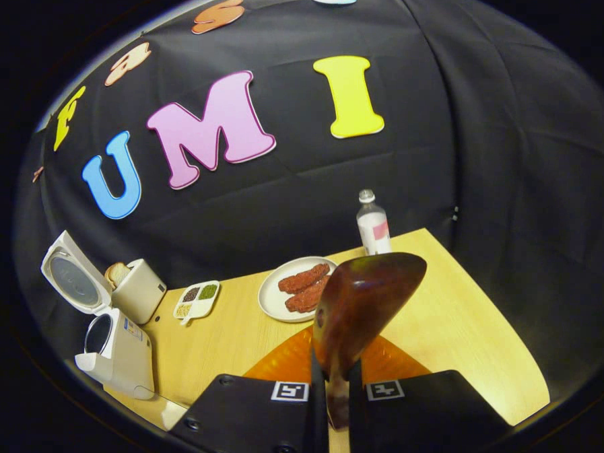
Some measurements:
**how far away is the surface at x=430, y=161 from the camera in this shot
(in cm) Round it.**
Approximately 59 cm

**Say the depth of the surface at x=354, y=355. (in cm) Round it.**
Approximately 7 cm

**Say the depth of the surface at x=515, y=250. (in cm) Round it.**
Approximately 42 cm

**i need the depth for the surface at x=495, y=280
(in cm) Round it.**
Approximately 53 cm

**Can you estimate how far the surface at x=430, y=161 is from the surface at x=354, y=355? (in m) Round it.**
Approximately 0.72 m

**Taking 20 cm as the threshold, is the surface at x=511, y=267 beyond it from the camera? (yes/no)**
Yes

